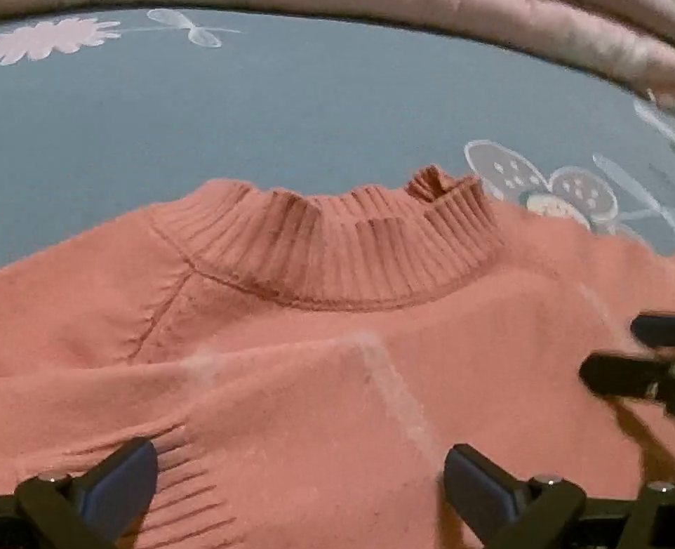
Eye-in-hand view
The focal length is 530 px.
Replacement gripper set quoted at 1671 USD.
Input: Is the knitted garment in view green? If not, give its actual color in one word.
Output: Salmon
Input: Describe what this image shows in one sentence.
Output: A salmon-colored knit sweater with a ribbed collar lies on a blue-grey floral fabric, with dark gripper fingers at the bottom and right edges.
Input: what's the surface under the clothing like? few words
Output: Blue-grey fabric with floral print
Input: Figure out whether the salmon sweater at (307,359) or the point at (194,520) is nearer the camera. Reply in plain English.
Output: When the point at (194,520) and the salmon sweater at (307,359) are compared by distance to the camera, the closer is the point at (194,520).
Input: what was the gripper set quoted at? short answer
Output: 1671 USD
